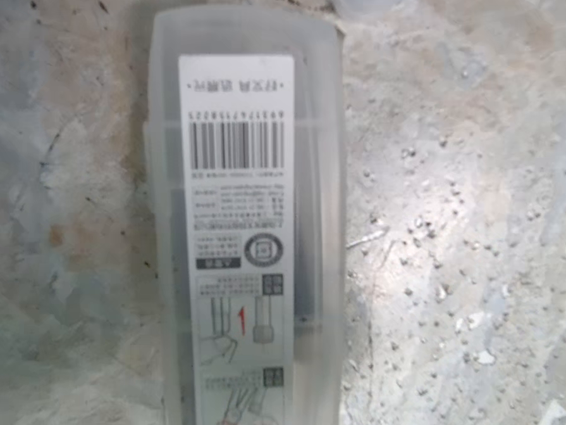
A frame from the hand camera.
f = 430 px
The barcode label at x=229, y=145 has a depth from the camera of 9.1 cm.
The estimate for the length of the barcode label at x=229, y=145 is 2.0 cm.
